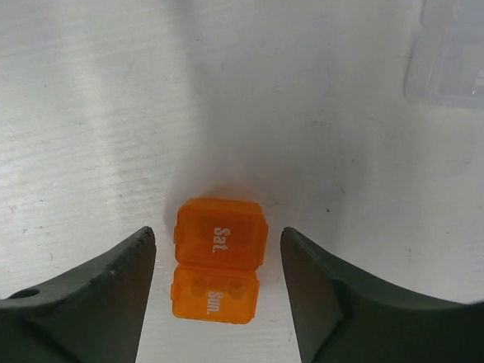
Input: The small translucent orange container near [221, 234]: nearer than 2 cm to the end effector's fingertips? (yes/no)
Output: yes
